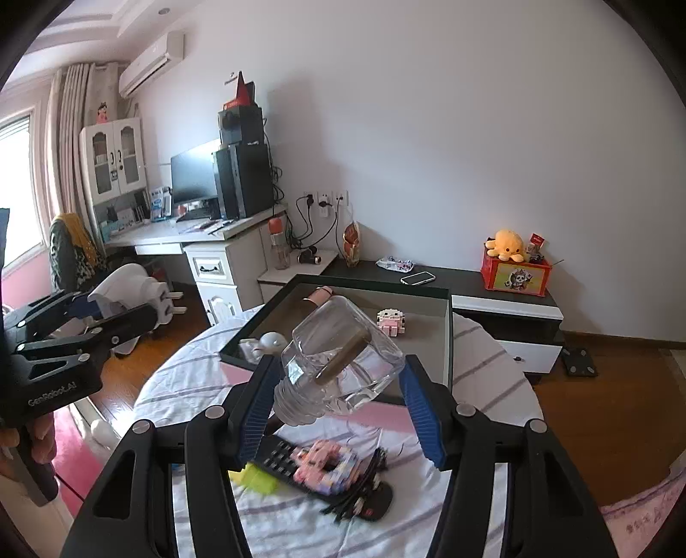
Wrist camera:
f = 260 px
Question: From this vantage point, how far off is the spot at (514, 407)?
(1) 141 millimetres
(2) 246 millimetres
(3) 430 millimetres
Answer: (2) 246 millimetres

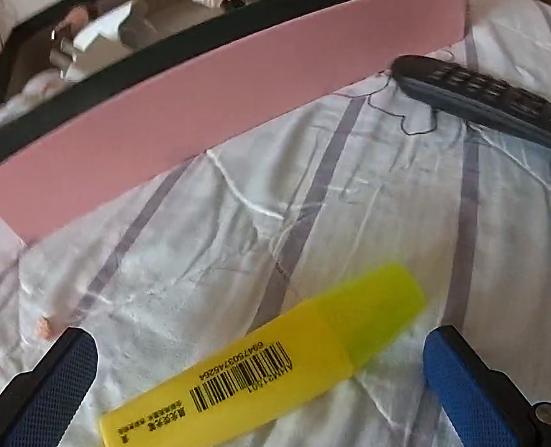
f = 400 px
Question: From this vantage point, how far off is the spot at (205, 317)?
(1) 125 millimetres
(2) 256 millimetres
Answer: (1) 125 millimetres

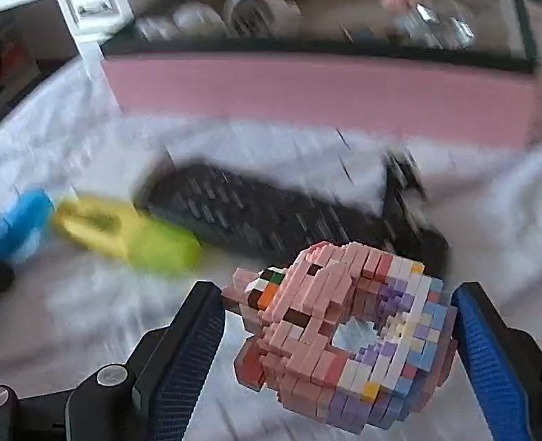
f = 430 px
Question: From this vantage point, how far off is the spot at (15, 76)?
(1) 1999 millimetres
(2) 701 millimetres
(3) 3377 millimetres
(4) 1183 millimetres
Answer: (1) 1999 millimetres

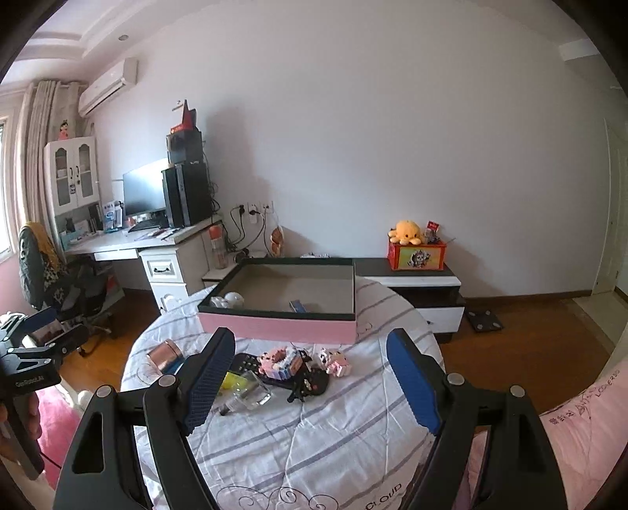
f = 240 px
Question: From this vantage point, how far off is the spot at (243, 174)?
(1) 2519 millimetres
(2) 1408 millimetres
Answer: (2) 1408 millimetres

